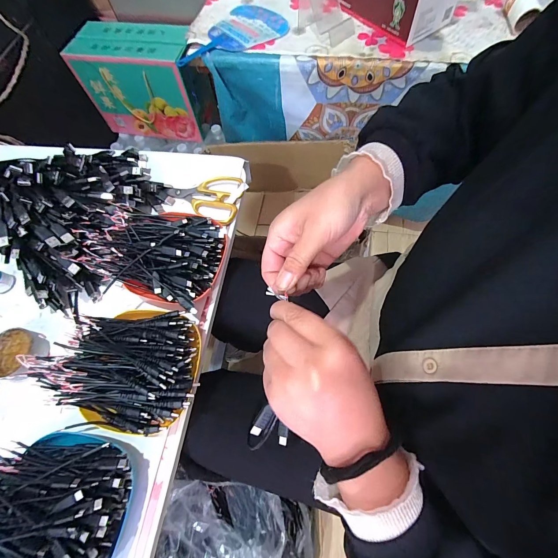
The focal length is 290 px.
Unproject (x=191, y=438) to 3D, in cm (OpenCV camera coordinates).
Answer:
(-11.0, 20.0, 36.0)

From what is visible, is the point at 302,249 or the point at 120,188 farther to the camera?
the point at 120,188

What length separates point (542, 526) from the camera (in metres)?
0.149

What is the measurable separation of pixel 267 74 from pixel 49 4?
596 mm

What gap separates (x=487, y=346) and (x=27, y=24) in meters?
1.081

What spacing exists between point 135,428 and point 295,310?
22.4 cm

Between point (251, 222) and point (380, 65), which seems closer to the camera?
point (380, 65)

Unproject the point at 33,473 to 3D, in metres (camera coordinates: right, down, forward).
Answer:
(-0.254, 0.201, 0.296)

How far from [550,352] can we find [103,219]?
49.2 cm

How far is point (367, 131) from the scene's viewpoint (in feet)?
0.986

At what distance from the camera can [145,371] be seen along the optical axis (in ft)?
1.013

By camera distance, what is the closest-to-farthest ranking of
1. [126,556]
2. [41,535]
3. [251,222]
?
[41,535] → [126,556] → [251,222]

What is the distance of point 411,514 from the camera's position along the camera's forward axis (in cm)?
20.0

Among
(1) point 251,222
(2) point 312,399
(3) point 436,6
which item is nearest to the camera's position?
(2) point 312,399

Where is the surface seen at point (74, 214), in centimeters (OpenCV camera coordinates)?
(-27.8, -8.8, 39.0)

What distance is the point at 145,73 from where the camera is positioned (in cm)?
74.2

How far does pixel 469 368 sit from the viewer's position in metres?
0.202

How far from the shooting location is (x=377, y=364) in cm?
28.1

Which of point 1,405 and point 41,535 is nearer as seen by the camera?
point 41,535

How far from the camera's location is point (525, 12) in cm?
53.9

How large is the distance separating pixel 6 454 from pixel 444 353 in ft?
1.483

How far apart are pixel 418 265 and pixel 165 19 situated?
101.0 cm

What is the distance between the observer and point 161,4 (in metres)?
0.765
